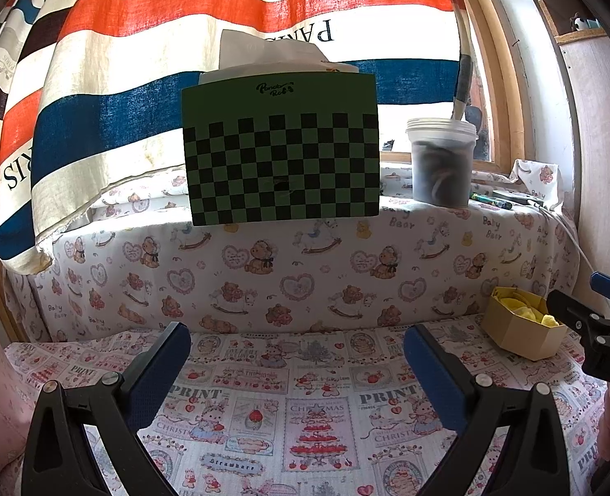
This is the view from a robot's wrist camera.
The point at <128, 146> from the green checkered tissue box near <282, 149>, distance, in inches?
Best guess: 6.9 inches.
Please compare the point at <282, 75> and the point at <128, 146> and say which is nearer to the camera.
Pretty sure it's the point at <282, 75>.
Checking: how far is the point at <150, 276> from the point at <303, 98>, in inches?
Roughly 10.1 inches.
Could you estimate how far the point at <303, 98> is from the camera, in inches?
Depth: 7.4 inches.
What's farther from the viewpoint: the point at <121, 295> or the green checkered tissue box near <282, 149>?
Looks like the point at <121, 295>.
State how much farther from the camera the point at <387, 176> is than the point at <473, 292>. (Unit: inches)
Roughly 2.4 inches farther from the camera.
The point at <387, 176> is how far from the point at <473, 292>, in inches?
Around 8.0 inches, point to point.
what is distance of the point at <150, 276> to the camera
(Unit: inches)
About 10.4 inches from the camera.
